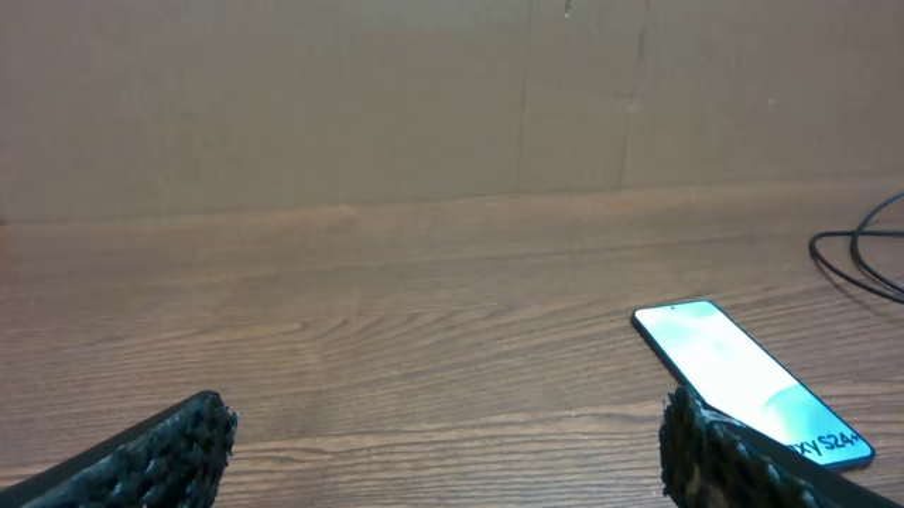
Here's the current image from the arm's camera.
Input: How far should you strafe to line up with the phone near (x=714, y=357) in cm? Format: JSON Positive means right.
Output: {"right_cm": 19.2}
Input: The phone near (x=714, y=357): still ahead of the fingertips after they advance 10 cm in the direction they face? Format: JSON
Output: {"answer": true}
